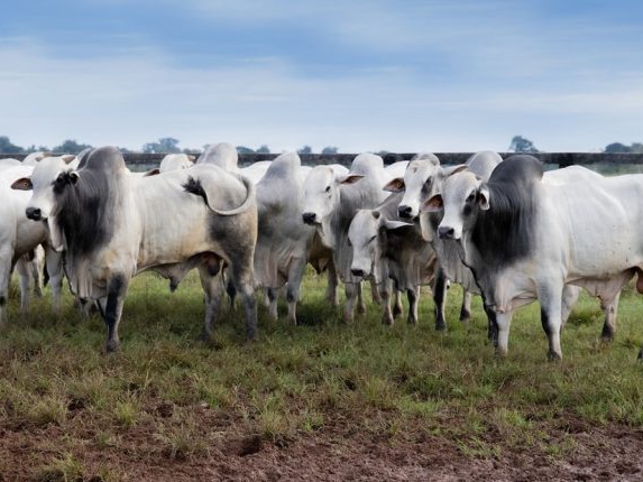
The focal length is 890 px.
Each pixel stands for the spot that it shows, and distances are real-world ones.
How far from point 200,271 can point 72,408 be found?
238cm

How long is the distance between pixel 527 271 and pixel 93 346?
3.60 metres

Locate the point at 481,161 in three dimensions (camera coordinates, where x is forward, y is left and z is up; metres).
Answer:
(8.77, -1.57, 0.77)

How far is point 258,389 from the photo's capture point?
248 inches

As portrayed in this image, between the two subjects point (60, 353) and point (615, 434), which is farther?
point (60, 353)

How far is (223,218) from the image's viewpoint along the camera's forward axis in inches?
305

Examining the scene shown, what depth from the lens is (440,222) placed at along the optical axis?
7283 mm

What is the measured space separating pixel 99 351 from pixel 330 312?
266 cm

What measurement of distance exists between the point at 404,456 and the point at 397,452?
65mm

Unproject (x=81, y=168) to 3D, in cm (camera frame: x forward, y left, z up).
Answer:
(754, 204, 62)

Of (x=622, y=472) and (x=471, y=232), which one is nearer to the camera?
(x=622, y=472)

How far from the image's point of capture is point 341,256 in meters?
8.78

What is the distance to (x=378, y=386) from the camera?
20.3 feet

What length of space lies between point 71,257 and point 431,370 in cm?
308

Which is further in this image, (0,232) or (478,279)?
(0,232)

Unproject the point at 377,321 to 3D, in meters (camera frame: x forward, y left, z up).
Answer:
(8.70, -0.55, -0.78)

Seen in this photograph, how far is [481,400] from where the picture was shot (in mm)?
6082

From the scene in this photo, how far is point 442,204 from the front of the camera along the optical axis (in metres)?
7.05

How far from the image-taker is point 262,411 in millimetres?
5824

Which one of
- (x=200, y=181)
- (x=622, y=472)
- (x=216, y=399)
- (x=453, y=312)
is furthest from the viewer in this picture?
(x=453, y=312)

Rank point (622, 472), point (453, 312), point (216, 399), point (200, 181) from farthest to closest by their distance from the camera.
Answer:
point (453, 312) → point (200, 181) → point (216, 399) → point (622, 472)

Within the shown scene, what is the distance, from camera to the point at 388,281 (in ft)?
28.3

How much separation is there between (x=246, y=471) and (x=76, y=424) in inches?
51.5
